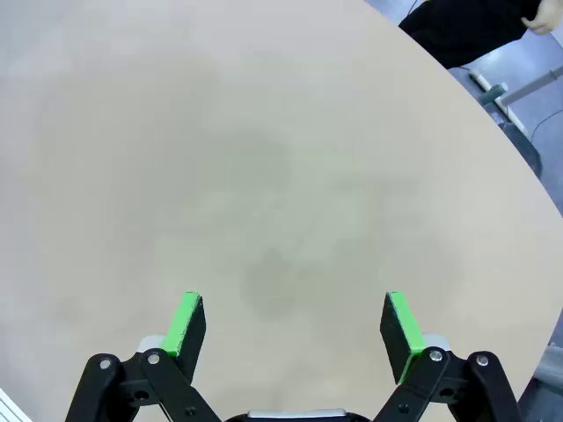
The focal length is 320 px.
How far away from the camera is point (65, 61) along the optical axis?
0.247m

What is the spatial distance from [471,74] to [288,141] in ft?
5.706

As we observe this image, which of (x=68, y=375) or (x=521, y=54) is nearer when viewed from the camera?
(x=68, y=375)

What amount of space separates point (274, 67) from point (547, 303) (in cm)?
45.6

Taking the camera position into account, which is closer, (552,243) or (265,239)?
(265,239)

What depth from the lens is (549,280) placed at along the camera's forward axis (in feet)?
1.048

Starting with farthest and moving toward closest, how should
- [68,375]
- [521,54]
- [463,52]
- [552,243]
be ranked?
[521,54] > [463,52] > [552,243] > [68,375]

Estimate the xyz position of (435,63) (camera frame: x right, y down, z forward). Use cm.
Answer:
(18.6, -18.6, 32.4)

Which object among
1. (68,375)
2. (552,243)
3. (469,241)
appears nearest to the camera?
(68,375)

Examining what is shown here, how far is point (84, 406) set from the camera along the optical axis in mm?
68

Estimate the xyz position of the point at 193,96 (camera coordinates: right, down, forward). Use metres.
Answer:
(-0.081, -0.109, 0.266)

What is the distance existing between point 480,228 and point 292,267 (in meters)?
0.216

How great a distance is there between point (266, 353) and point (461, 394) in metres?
0.189

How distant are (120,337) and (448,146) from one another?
14.64 inches

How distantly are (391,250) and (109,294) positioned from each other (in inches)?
9.94

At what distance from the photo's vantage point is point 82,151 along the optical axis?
0.796 feet

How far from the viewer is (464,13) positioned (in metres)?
0.674

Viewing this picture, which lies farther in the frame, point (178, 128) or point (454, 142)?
point (454, 142)

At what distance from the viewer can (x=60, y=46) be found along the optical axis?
9.72 inches

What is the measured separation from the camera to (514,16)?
1.861ft

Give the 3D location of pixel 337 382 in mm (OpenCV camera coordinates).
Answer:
(49, 150, 257)

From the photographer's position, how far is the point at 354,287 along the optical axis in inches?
10.66

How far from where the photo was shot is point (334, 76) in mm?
293
